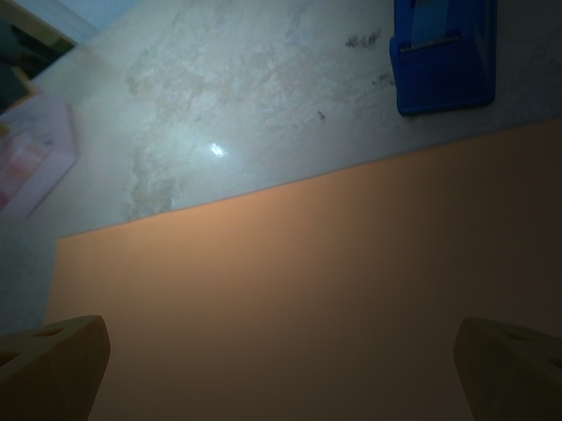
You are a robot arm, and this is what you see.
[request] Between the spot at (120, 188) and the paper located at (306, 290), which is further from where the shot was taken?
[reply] The spot at (120, 188)
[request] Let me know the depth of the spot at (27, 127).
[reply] About 20.1 inches
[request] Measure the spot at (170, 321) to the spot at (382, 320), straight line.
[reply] About 7.9 inches
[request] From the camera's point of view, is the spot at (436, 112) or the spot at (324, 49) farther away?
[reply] The spot at (324, 49)
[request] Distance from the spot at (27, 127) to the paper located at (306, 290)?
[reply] About 19.7 inches
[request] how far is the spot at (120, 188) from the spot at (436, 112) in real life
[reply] About 14.4 inches
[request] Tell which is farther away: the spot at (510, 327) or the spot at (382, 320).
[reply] The spot at (382, 320)
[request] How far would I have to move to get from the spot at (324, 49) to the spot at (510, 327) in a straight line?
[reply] About 11.5 inches
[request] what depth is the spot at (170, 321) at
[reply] About 12.9 inches
